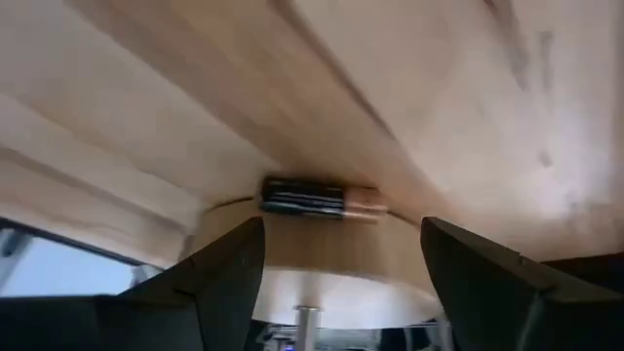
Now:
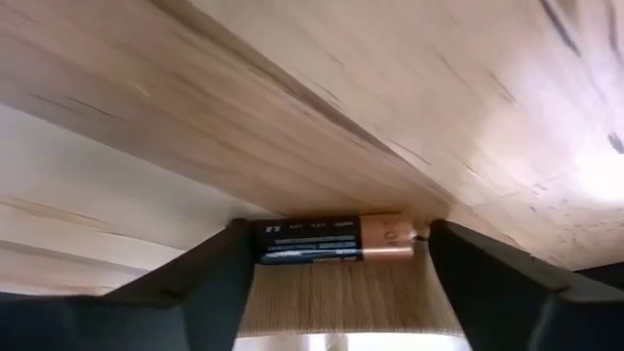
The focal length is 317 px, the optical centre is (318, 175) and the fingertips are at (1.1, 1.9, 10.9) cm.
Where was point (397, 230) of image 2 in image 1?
[372, 201]
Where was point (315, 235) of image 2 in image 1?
[310, 193]
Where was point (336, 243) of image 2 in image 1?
[325, 202]
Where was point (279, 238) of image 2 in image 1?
[281, 191]
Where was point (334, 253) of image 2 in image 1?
[322, 210]
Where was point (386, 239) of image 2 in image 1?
[363, 206]
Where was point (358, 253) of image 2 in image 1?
[340, 214]
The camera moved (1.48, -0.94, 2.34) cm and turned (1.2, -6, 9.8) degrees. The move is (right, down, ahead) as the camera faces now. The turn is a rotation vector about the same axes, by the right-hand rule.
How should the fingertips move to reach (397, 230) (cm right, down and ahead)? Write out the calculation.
In image 1: (372, 201)
Lens distortion: small
Corrected for the turn = (372, 201) rotated by (-1.2, 6, -9.8) degrees = (411, 196)
Shift in y = 196 − 230 = -34 px
Pixels from centre = 196 − 175 = 21 px
Depth = (focal length × move down − pixels from centre × move ahead) ÷ shift = (317 × (-0.94) − 21 × 2.34) ÷ (-34) = (-297.98 − 49.14) ÷ (-34) = -347.12 ÷ (-34) = 10.2 cm
Right of the camera = (x − centre x) × depth ÷ focal length = (397 − 318) × 10.2 ÷ 317 = 2.5 cm
Down from the camera = (y − centre y) × depth ÷ focal length = (230 − 175) × 10.2 ÷ 317 = 1.8 cm
Offset = (right, down, depth) − fingertips = (2.5, 1.8, 10.2) − (1.1, 1.9, 10.9) = (1.4, -0.1, -0.7) cm
Between the fingers? yes
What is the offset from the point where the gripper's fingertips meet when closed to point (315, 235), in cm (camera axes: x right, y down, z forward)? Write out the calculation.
In image 1: (310, 193)
Lens distortion: small
Corrected for the turn = (310, 193) rotated by (-1.2, 6, -9.8) degrees = (347, 198)
Shift in y = 198 − 235 = -37 px
Pixels from centre = 198 − 175 = 23 px
Depth = (focal length × move down − pixels from centre × move ahead) ÷ shift = (317 × (-0.94) − 23 × 2.34) ÷ (-37) = (-297.98 − 53.82) ÷ (-37) = -351.8 ÷ (-37) = 9.5 cm
Right of the camera = (x − centre x) × depth ÷ focal length = (315 − 318) × 9.5 ÷ 317 = -0.1 cm
Down from the camera = (y − centre y) × depth ÷ focal length = (235 − 175) × 9.5 ÷ 317 = 1.8 cm
Offset = (right, down, depth) − fingertips = (-0.1, 1.8, 9.5) − (1.1, 1.9, 10.9) = (-1.2, -0.1, -1.4) cm
Between the fingers? yes
